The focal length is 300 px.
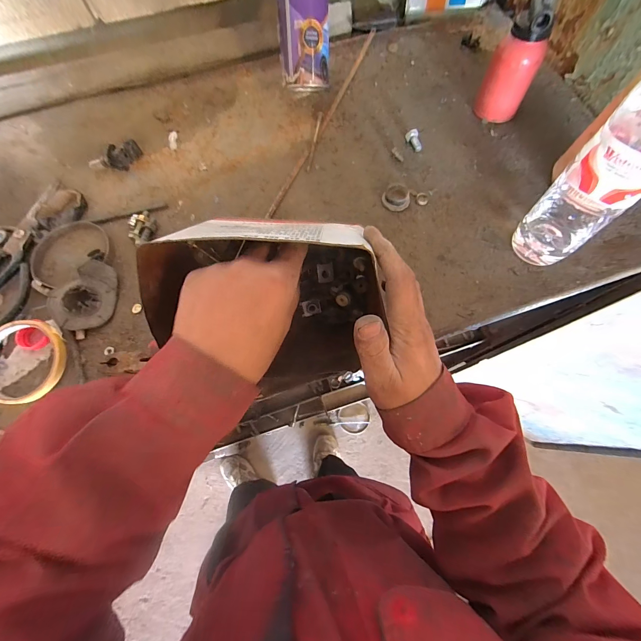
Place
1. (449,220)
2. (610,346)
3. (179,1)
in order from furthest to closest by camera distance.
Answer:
(610,346) > (179,1) > (449,220)

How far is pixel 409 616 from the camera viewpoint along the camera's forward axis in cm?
21.0

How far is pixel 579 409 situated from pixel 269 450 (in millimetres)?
1085

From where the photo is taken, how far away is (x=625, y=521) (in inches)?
47.29

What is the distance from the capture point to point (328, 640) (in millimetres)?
209

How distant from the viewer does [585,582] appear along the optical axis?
9.39 inches

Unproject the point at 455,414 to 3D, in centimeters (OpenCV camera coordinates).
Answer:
(10.5, 7.3, 23.7)

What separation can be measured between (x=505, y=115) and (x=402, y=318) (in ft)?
1.332

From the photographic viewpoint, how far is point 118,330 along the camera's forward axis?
347mm

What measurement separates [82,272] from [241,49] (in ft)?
1.407

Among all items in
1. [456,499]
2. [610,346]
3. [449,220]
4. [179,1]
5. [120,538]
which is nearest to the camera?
[120,538]

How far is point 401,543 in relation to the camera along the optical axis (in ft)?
1.021

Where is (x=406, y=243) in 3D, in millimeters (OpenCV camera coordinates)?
(107, -95, 375)

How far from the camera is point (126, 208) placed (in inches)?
15.70

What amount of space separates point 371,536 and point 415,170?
449mm

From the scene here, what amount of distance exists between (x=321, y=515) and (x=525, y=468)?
23.7 centimetres

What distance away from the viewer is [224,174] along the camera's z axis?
0.416 metres

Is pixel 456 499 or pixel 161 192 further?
pixel 161 192

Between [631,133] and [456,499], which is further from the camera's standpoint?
[631,133]

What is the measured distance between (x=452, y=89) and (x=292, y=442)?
125.6 centimetres

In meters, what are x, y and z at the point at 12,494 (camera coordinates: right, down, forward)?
(-0.153, 0.087, 0.151)

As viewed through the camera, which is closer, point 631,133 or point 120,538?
point 120,538

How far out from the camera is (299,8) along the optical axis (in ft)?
1.241
